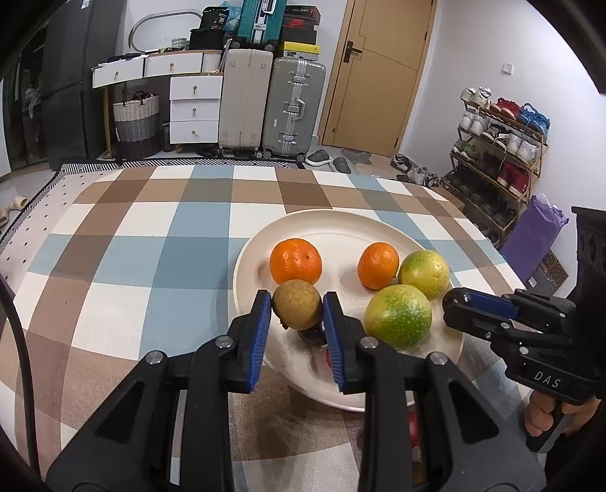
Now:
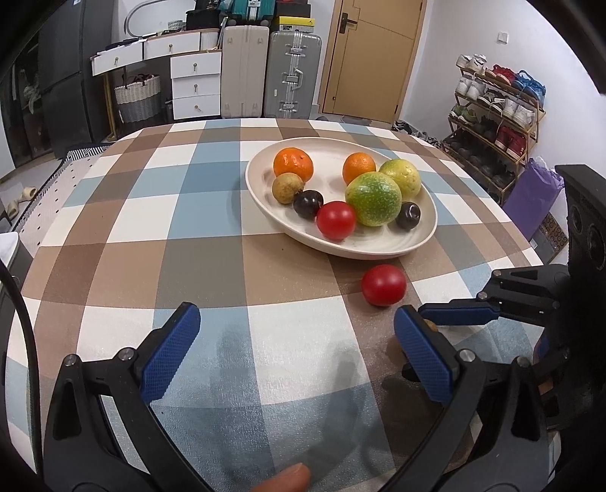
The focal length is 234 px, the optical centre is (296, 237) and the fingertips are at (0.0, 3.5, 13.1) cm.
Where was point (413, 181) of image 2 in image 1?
[444, 283]
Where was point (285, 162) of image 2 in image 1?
[287, 265]
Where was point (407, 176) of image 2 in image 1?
[438, 279]
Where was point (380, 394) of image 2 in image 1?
out of view
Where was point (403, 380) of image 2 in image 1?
out of view
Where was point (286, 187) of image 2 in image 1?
[289, 306]
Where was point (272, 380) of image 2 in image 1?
out of view
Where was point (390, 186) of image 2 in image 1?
[421, 309]
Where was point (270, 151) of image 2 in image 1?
[268, 234]
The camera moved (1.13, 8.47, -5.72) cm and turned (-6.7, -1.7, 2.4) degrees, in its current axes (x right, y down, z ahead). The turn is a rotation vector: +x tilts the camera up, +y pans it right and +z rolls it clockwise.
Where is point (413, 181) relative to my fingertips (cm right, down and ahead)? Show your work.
Same point in image 1: (444, 283)
Lens distortion: too large to triangulate
Estimated depth ≈ 25.4 cm
Right of the camera ≈ 14.3 cm
Down from the camera ≈ -6.9 cm
Offset = (right, down, depth) - fingertips = (14.3, -6.9, 25.4) - (0.0, 3.5, 13.1) = (14.3, -10.4, 12.3) cm
Between the fingers? no
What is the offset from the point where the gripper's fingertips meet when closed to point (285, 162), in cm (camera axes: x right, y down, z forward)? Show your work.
Same point in image 1: (287, 265)
Lens distortion: small
Corrected for the turn = (287, 265) rotated by (6.7, 1.7, -2.4) degrees = (295, 238)
Disparity in y = 238 - 162 = 76 px
Pixels from centre = 238 - 237 = 1 px
Depth = (focal length × move down - pixels from centre × move ahead) / disparity = (234 × 8.47 - 1 × (-5.72)) / 76 = (1981.98 - (-5.72)) / 76 = 1987.7 / 76 = 26.2 cm
Right of the camera ≈ -1.3 cm
Down from the camera ≈ -8.7 cm
Offset = (right, down, depth) - fingertips = (-1.3, -8.7, 26.2) - (0.0, 3.5, 13.1) = (-1.3, -12.2, 13.1) cm
Between the fingers? no
